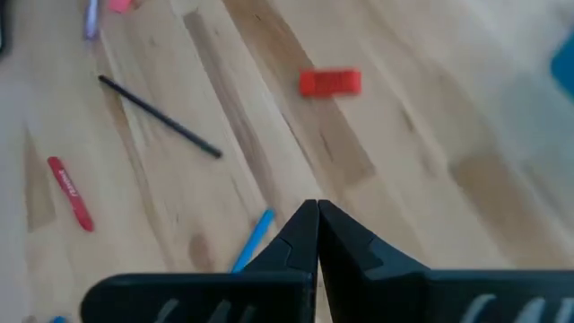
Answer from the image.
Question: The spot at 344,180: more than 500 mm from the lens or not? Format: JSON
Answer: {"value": false}

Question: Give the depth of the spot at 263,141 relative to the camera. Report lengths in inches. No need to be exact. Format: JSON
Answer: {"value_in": 9}

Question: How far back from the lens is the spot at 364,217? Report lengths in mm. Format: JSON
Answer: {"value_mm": 211}

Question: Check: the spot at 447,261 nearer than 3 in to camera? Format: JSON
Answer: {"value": false}

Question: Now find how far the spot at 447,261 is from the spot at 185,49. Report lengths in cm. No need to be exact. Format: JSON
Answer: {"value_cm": 28}

